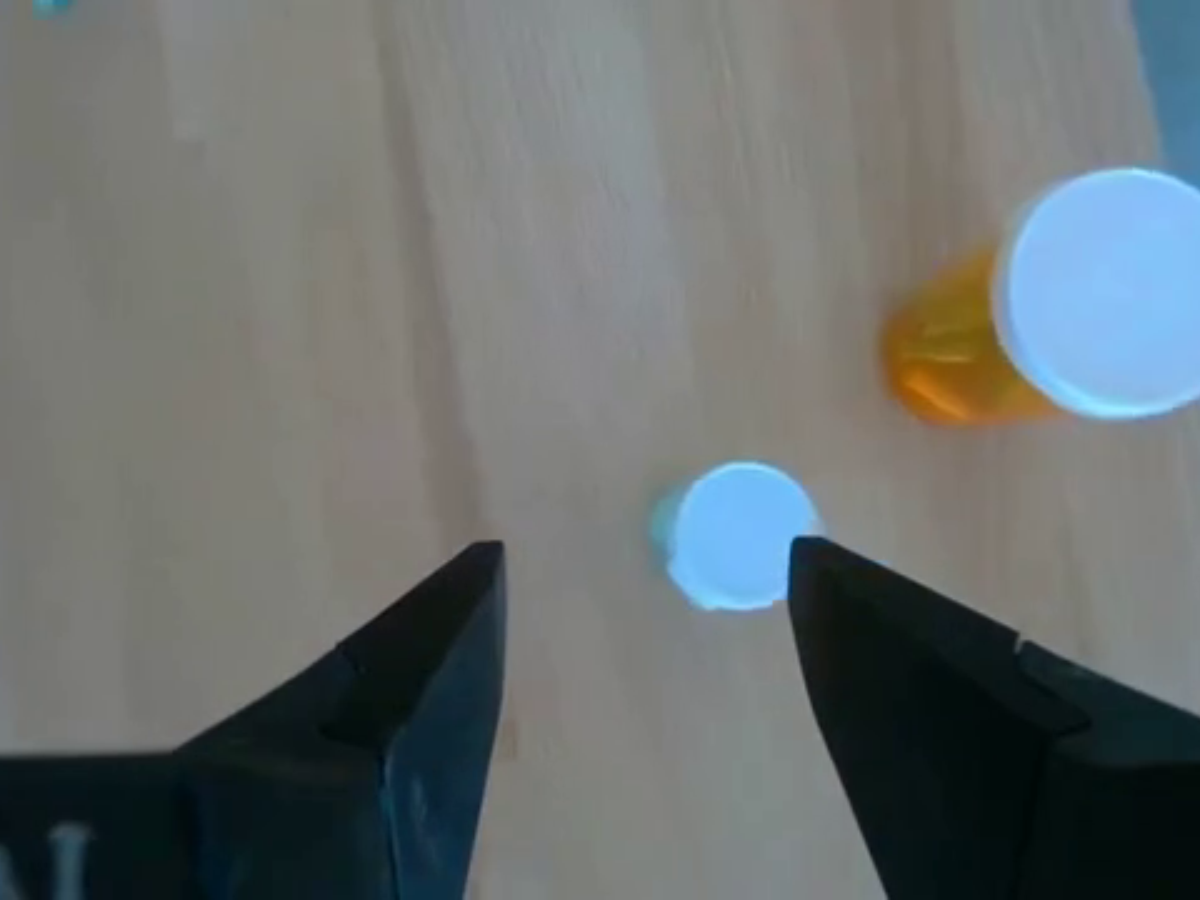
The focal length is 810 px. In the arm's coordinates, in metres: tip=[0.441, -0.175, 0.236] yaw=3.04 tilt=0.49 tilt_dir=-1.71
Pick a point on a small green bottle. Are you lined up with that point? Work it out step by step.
Small green bottle: at (728, 536)
Where the gripper would land: (600, 569)
Gap right in the picture: about 0.018 m
Gap up in the picture: about 0.007 m
Picture right, in the arm's axes = (cos(yaw), sin(yaw)) = (cos(3.04), sin(3.04)) = (-0.995, 0.101)
Picture up, in the arm's axes = (-sin(yaw), cos(yaw)) = (-0.101, -0.995)
Move = gap right * picture right + gap up * picture up = 0.018 * (-0.995, 0.101) + 0.007 * (-0.101, -0.995) = (-0.019, -0.005) m
Goal = tip + move = (0.441, -0.175) + (-0.019, -0.005) = (0.422, -0.180) m
Distance to move = sqrt((-0.019)^2 + (-0.005)^2) = 0.01965 m
Lined up (within 0.02 m)? 0.01965 < 0.02, so yes
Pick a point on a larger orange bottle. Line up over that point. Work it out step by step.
Larger orange bottle: at (1073, 311)
Where the gripper would land: (600, 569)
Gap right in the picture: about 0.078 m
Gap up in the picture: about 0.045 m
Picture right, in the arm's axes = (cos(yaw), sin(yaw)) = (cos(3.04), sin(3.04)) = (-0.995, 0.101)
Picture up, in the arm's axes = (-sin(yaw), cos(yaw)) = (-0.101, -0.995)
Move = gap right * picture right + gap up * picture up = 0.078 * (-0.995, 0.101) + 0.045 * (-0.101, -0.995) = (-0.082, -0.037) m
Goal = tip + move = (0.441, -0.175) + (-0.082, -0.037) = (0.359, -0.212) m
Distance to move = sqrt((-0.082)^2 + (-0.037)^2) = 0.090 m
Lined up before moving (within 0.02 m)? 0.090 >= 0.02, so no
